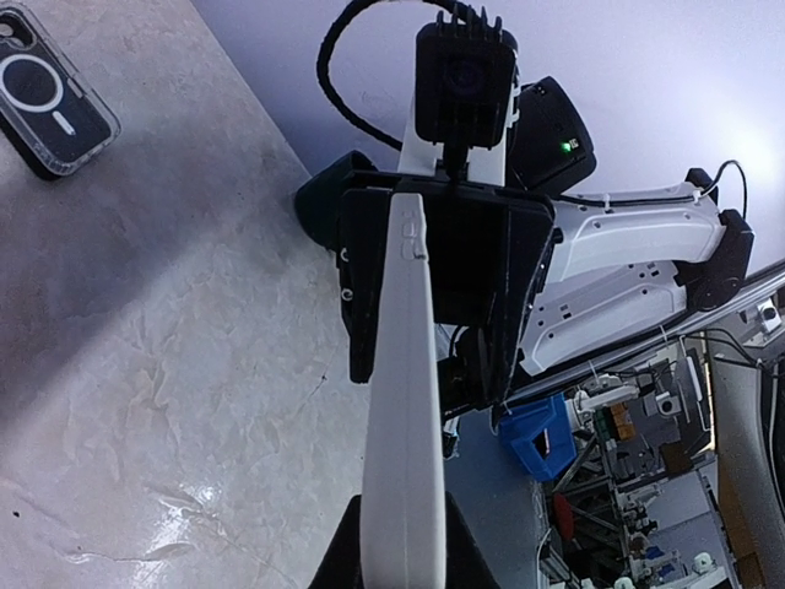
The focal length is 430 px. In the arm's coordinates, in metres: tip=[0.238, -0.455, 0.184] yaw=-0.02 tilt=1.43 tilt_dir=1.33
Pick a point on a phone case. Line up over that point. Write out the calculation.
Phone case: at (55, 122)
Going straight down, the gripper lands at: (106, 549)
Gap right in the image ≈ -0.165 m
Gap up in the image ≈ 0.193 m
Image right, in the arm's axes = (cos(yaw), sin(yaw)) = (cos(-0.02), sin(-0.02)) = (1.000, -0.020)
Image up, in the arm's axes = (-sin(yaw), cos(yaw)) = (0.020, 1.000)
Move = gap right · image right + gap up · image up = -0.165 · (1.000, -0.020) + 0.193 · (0.020, 1.000) = (-0.161, 0.196) m
Target = tip + move = (0.238, -0.455) + (-0.161, 0.196) = (0.077, -0.259) m
Length of the move = √((-0.161)² + 0.196²) = 0.254 m
Lined up before the move (within 0.02 m)? 0.254 ≥ 0.02, so no
